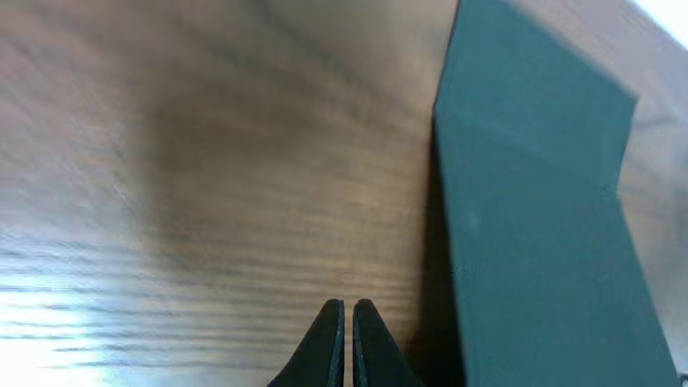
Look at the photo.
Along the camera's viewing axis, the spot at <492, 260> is 162 mm out.
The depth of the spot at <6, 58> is 102 mm.
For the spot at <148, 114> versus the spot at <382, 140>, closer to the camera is the spot at <148, 114>.
